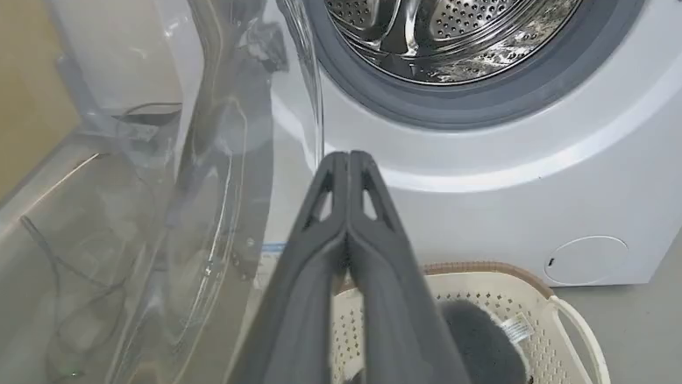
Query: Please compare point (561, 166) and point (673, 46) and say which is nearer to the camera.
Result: point (673, 46)
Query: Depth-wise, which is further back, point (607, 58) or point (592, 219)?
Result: point (592, 219)
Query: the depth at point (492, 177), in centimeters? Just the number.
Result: 52.2
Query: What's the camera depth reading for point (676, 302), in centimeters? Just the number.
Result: 63.9
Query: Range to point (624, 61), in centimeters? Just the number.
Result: 41.8
